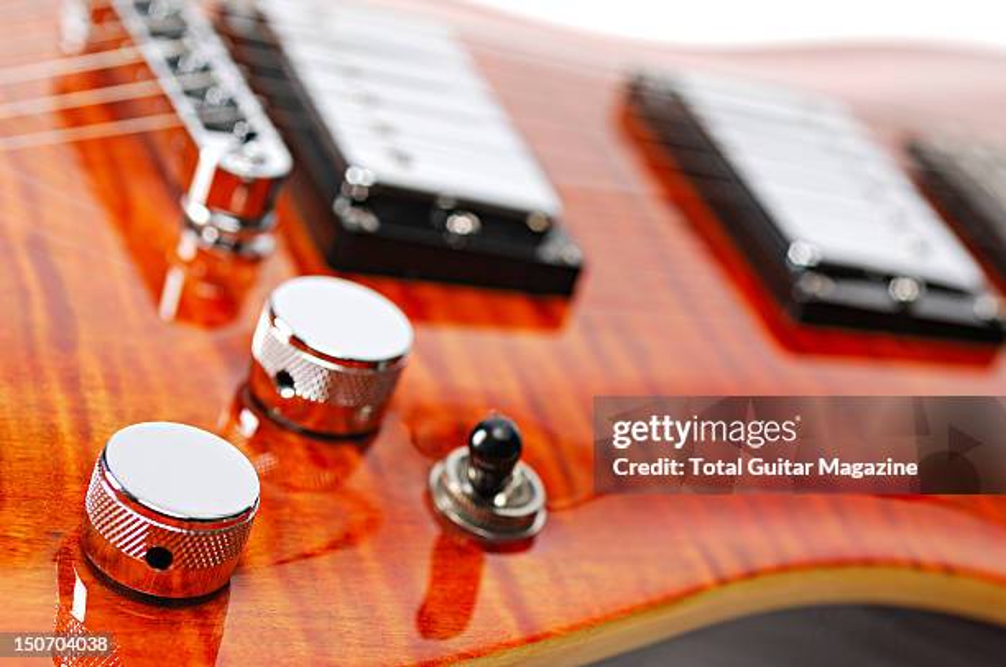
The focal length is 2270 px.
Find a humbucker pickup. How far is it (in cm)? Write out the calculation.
Position in the image: (817, 206)
Edges: (646, 74), (995, 340)
Apparent span = sqrt((995 - 646)**2 + (340 - 74)**2) = 439 px
Actual span ~ 7.2 cm
Distance = focal length * actual span / apparent span = 2270 * 7.2 / 439 = 37.2 cm
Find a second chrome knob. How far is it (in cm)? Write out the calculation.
Position in the image: (327, 355)
Edges: (291, 426), (364, 288)
Apparent span = sqrt((364 - 291)**2 + (426 - 288)**2) = 156 px
Actual span ~ 1.9 cm
Distance = focal length * actual span / apparent span = 2270 * 1.9 / 156 = 27.6 cm
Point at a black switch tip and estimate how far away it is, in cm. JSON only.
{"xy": [493, 454], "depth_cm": 27.2}
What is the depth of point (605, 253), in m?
0.35
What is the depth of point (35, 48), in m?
0.34
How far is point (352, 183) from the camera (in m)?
0.31
